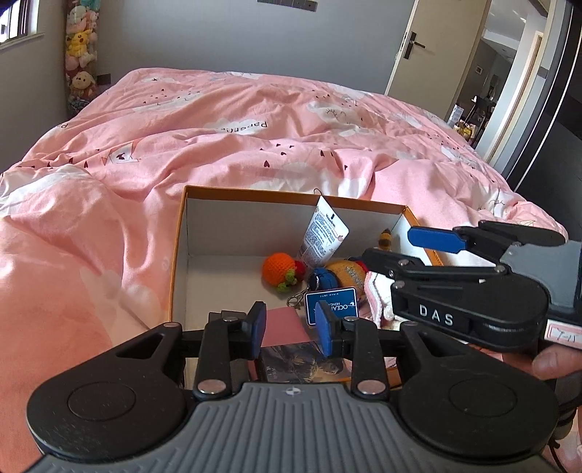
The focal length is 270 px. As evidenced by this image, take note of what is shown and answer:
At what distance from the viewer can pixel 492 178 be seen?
2.857 ft

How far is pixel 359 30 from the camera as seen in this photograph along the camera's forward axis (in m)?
1.586

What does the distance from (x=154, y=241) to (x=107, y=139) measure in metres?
0.383

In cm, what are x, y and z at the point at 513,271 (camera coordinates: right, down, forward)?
(12.2, 1.6, 11.3)

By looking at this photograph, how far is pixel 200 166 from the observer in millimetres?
439

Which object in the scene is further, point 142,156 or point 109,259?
point 142,156

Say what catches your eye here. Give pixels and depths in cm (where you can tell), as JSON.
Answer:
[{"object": "pink quilt", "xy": [218, 145], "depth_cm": 48.1}, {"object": "box", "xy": [178, 254]}]

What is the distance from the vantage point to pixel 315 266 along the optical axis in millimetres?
349

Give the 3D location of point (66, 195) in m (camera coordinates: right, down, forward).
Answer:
(-0.292, -0.062, 0.257)

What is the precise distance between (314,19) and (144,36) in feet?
4.145

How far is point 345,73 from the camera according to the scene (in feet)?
6.081

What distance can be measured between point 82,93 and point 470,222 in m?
2.300

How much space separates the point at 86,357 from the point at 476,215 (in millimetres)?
570

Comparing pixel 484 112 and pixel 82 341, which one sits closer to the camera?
pixel 82 341

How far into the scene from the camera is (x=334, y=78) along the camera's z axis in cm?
187.5

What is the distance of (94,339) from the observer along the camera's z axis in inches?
8.01

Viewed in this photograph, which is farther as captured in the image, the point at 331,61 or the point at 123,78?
the point at 331,61

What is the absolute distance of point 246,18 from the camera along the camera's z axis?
1424 millimetres
